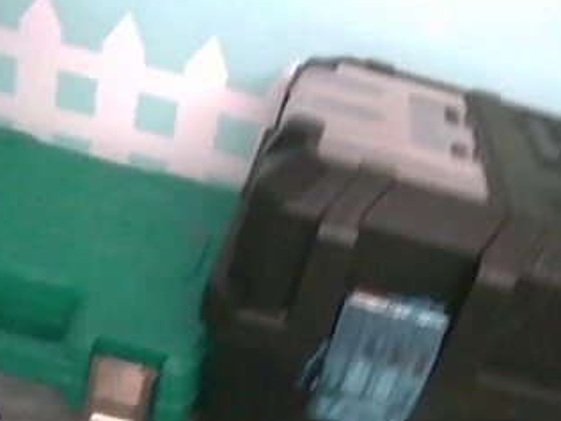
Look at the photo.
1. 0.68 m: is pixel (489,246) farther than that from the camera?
no
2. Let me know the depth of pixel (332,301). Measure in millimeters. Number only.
304
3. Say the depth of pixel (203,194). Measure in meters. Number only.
0.50
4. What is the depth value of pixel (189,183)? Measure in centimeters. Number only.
51
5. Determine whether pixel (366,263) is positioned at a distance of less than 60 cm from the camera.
yes
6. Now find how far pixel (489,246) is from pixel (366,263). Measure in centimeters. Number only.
5
